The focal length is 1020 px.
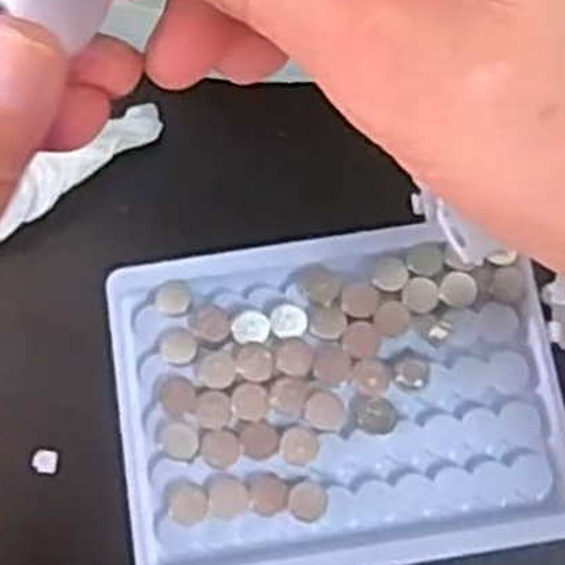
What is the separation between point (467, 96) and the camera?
13.5 centimetres

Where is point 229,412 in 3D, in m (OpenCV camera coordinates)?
(-0.016, 0.038, 0.303)

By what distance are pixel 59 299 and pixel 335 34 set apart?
19.4cm

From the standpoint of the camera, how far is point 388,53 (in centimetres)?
13.8

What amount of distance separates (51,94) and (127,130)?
163mm

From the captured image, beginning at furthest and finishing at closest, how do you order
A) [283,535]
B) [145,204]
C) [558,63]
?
[145,204]
[283,535]
[558,63]

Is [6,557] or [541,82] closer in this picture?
[541,82]

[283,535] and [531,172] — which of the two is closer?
[531,172]

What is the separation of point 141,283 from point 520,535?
135 millimetres

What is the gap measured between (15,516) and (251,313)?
0.301ft

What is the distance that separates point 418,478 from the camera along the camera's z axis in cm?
30.5

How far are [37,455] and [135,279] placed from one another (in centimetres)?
6.0

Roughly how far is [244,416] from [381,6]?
18.3cm

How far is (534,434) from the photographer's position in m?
0.308

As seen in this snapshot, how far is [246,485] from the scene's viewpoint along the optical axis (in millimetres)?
300

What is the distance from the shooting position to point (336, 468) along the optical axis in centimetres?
30.3

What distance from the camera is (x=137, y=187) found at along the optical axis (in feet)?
1.122

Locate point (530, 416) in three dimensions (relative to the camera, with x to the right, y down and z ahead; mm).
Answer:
(74, 40, 309)

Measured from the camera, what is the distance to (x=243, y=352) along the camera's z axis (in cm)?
30.6

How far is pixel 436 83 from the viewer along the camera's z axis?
0.448 ft

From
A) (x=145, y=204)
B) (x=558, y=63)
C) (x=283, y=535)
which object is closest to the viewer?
(x=558, y=63)

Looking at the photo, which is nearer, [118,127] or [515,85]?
[515,85]

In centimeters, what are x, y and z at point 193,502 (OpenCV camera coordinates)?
(-2.6, 6.4, 29.8)
